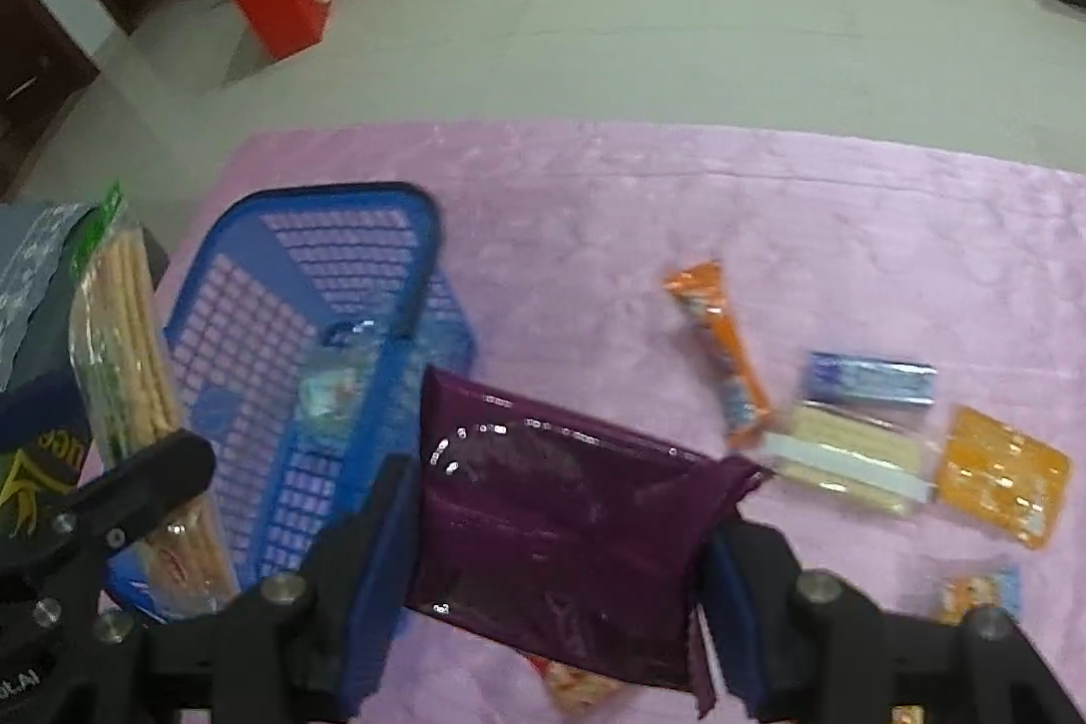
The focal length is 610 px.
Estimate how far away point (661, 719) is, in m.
0.27
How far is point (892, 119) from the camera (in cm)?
94.3
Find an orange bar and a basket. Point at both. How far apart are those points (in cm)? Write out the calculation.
Orange bar: at (718, 354), depth ≈ 34.3 cm
Basket: at (308, 274), depth ≈ 40.9 cm
Difference across the image ≈ 27.2 cm
Depth difference = 40.9 - 34.3 = 6.6 cm
Straight-line distance = √(difference across the image² + depth difference²) = √(27.2² + 6.6²) = 28.0 cm
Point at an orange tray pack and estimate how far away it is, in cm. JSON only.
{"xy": [1002, 478], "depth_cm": 27.4}
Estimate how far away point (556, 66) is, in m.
1.21
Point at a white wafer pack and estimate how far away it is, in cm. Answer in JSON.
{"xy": [847, 463], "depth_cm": 30.7}
